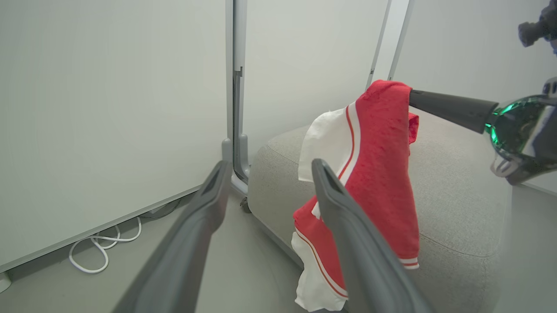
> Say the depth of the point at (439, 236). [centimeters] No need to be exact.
Close to 32 centimeters.
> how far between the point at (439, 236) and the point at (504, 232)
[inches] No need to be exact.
About 5 inches apart.
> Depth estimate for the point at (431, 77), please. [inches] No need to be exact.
47 inches from the camera.
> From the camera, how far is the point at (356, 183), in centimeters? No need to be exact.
21 centimeters.
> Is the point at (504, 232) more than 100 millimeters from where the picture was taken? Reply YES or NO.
YES.
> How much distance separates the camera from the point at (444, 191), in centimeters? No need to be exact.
About 39 centimeters.
